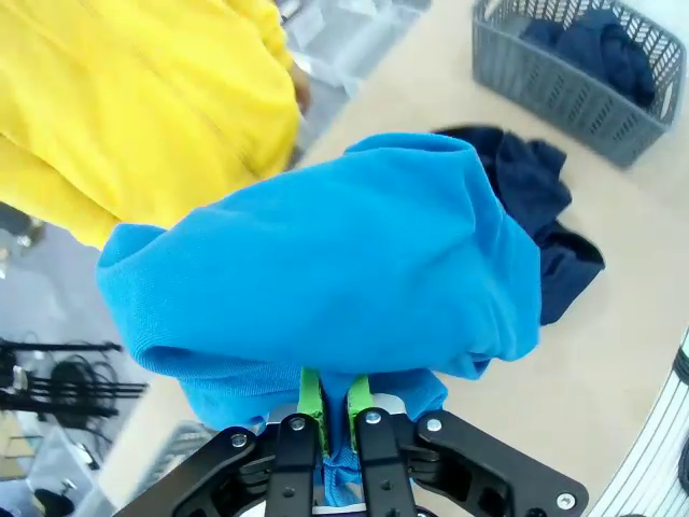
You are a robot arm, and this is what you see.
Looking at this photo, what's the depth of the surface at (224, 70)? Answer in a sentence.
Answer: It's about 0.465 metres away.
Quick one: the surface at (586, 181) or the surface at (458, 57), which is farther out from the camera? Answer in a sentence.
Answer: The farther one is the surface at (458, 57).
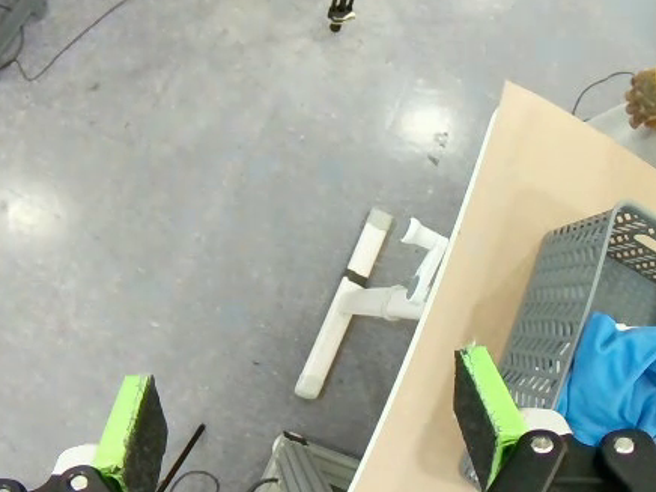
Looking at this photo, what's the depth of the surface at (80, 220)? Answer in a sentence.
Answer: It's about 1.302 metres away.
